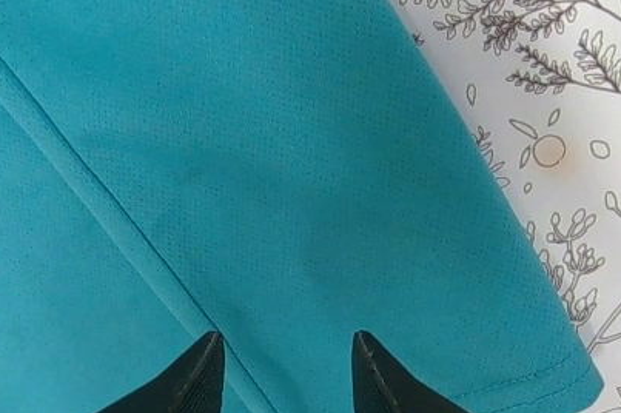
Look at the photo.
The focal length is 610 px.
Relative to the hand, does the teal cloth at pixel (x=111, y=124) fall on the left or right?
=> left
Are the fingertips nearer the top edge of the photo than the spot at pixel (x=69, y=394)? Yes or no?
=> Yes.
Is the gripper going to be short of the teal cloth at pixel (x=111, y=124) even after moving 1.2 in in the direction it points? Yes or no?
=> Yes.
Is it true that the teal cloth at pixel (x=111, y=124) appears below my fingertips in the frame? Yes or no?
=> No.
